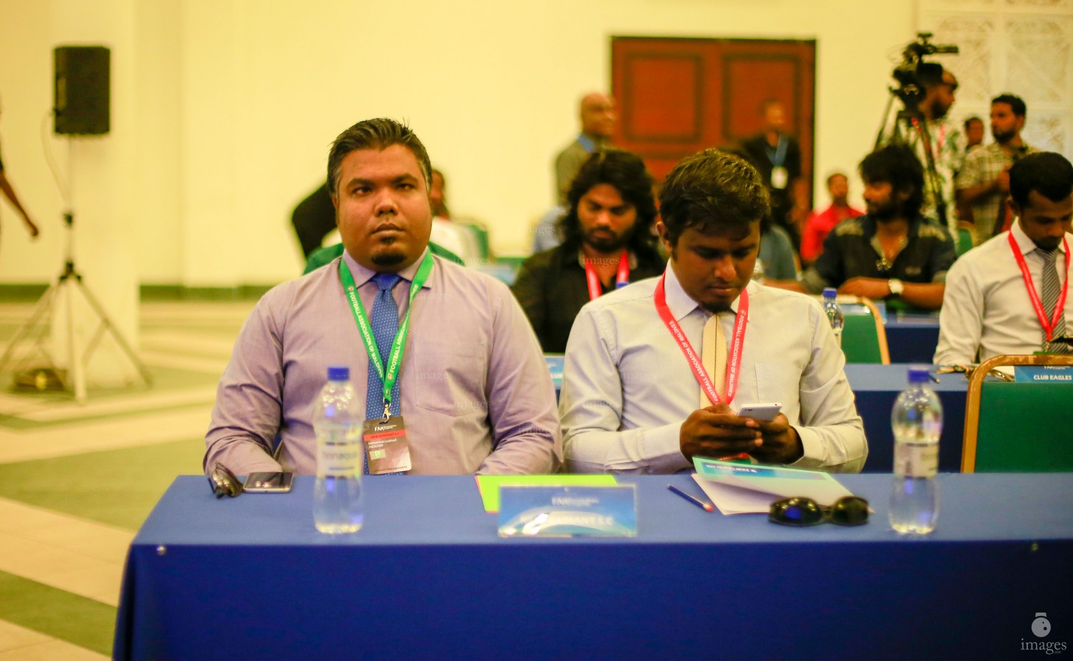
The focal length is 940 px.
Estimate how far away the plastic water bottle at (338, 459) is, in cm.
134.0
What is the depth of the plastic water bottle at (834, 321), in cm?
310.0
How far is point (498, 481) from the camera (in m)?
1.46
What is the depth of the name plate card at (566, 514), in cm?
131.4
